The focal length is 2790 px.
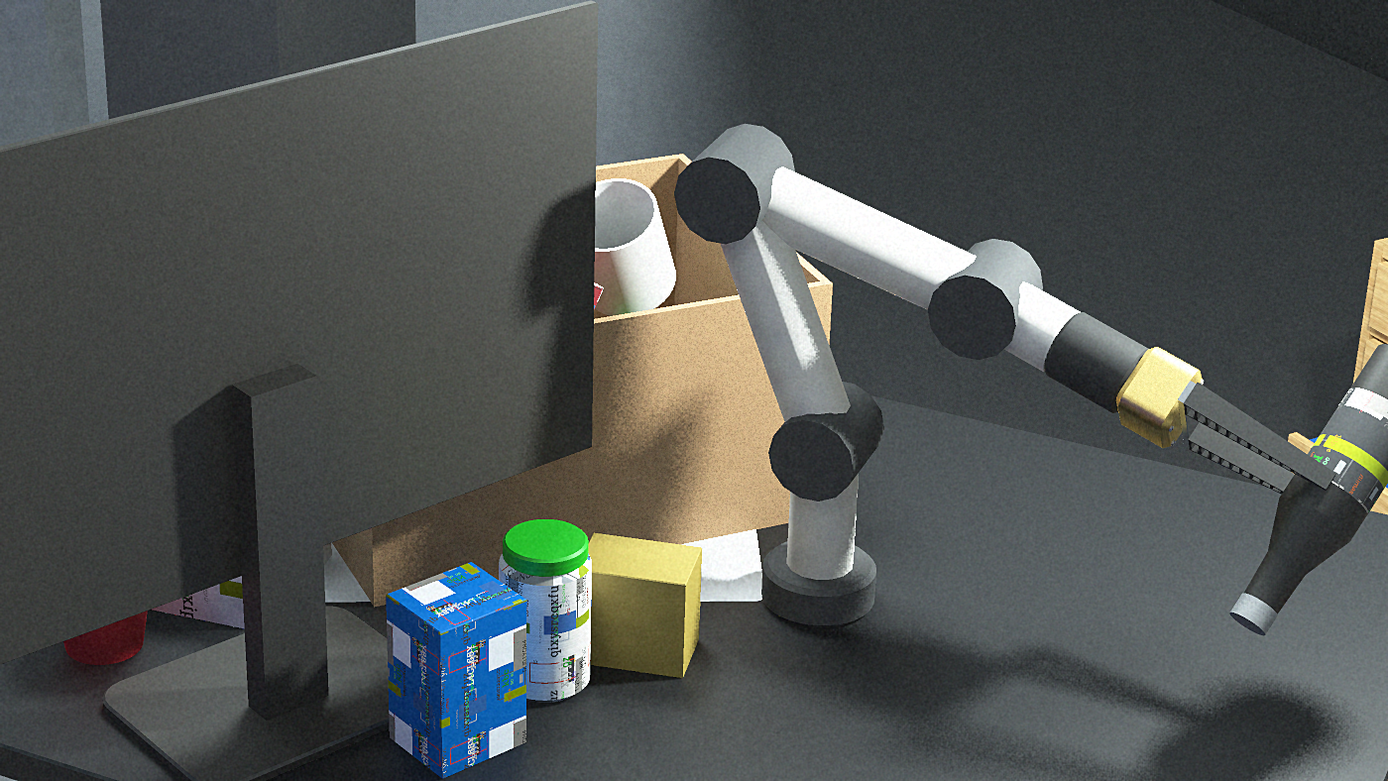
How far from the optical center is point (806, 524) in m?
2.206

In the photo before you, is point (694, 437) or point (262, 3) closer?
point (694, 437)

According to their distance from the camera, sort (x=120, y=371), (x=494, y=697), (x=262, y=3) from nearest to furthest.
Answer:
(x=120, y=371) < (x=494, y=697) < (x=262, y=3)

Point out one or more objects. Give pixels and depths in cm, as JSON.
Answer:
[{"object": "jar", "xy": [552, 604], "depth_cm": 207.3}]

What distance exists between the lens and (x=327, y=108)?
1.932 metres

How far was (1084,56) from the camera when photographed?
543.9 centimetres

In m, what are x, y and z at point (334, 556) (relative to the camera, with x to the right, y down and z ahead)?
(-0.297, 0.137, 2.304)

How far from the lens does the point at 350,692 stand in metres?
2.106

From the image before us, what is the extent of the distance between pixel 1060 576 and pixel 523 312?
0.517 m

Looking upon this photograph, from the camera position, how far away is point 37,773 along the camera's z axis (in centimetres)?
204.4

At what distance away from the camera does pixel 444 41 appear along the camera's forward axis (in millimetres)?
1979

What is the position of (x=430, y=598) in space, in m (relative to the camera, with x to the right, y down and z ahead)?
(-0.190, 0.150, 2.010)

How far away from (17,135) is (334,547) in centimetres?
249.6

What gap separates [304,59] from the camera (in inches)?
138.92

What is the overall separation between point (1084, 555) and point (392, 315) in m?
0.655

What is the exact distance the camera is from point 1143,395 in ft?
6.807

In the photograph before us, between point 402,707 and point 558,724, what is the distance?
0.125m

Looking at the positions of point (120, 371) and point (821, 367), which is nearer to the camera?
point (120, 371)
